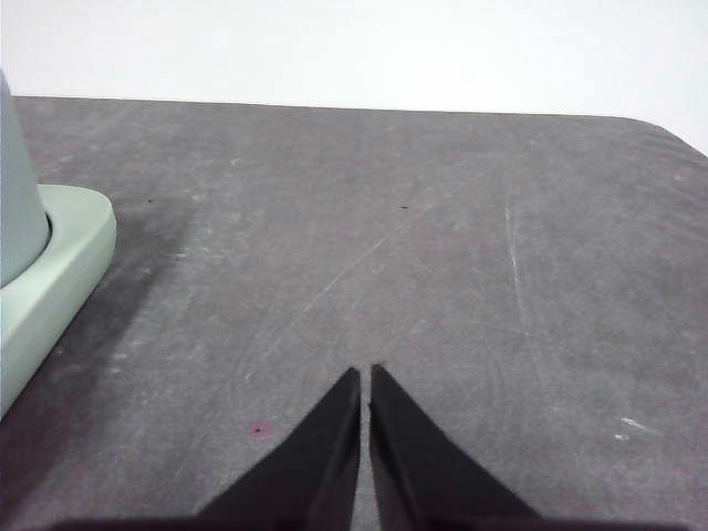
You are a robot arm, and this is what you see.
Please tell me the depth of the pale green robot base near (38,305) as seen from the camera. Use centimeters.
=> 23.8
